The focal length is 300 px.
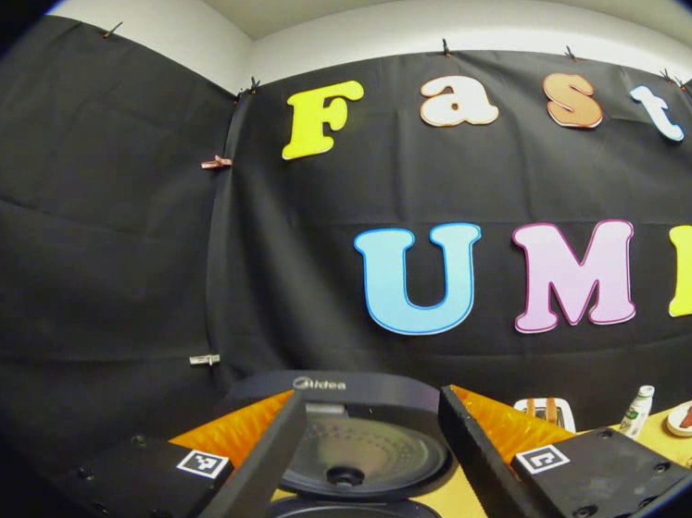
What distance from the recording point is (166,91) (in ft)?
2.330

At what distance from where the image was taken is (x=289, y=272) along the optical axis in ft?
2.726

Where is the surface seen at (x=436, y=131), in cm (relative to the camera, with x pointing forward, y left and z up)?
(75.4, -25.7, 41.9)

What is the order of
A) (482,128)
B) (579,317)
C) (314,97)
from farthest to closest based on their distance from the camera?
(314,97), (482,128), (579,317)

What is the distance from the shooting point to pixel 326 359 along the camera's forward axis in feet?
2.516

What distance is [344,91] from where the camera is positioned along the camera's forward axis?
861mm

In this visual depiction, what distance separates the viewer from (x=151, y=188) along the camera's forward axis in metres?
0.723

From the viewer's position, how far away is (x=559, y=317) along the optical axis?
57.8 centimetres

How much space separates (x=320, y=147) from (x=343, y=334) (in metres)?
0.633

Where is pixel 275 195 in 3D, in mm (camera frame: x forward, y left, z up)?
(900, 225, 226)

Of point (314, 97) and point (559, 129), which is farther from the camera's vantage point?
point (314, 97)

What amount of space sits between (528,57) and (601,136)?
41.3 cm

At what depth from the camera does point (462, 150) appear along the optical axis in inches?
28.38

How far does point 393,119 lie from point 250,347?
915mm

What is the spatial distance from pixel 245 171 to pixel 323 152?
11.64 inches

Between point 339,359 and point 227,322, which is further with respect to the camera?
point 227,322

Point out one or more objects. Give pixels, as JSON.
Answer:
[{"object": "square black-and-white code marker", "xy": [202, 462]}]

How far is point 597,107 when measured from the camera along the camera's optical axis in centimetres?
53.2
